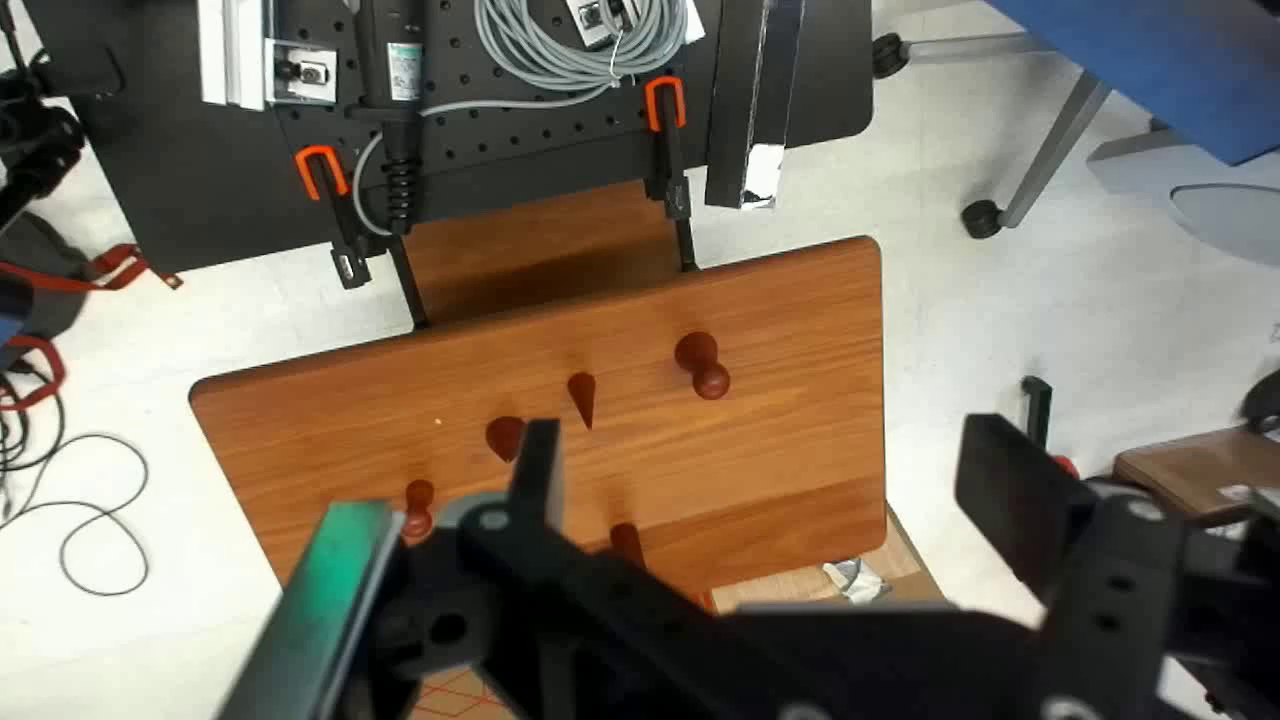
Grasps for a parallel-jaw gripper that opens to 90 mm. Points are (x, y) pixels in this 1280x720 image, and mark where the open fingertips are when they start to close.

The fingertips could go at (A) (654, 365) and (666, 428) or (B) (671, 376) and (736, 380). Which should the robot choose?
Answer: B

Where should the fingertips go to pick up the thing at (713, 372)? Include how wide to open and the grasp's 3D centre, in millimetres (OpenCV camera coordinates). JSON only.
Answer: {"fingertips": [[677, 380], [730, 354]], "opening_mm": 50, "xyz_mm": [53, 4, 623]}

